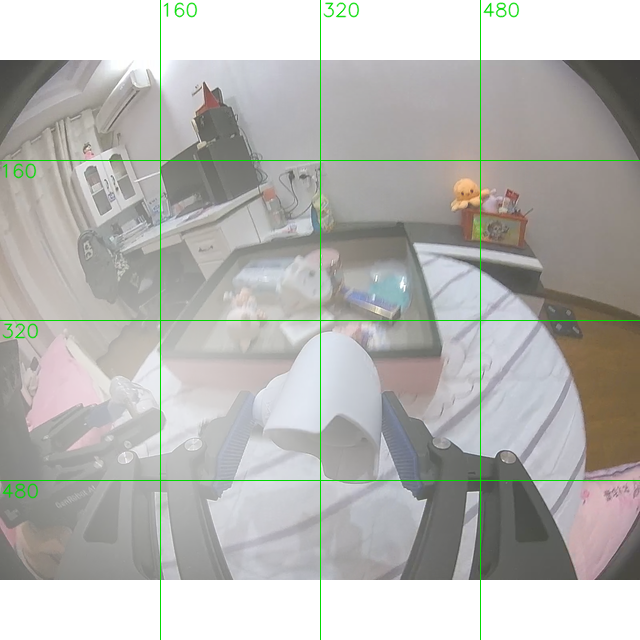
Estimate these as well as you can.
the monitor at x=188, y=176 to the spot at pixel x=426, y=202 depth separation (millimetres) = 180
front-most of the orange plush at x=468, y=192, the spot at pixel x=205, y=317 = spot at pixel x=205, y=317
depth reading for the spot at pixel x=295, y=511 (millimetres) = 146
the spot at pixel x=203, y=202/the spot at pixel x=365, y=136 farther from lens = spot at pixel x=203, y=202
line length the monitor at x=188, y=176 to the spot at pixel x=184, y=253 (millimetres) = 931
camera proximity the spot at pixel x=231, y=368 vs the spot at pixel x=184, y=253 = spot at pixel x=231, y=368
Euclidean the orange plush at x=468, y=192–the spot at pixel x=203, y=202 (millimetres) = 1561
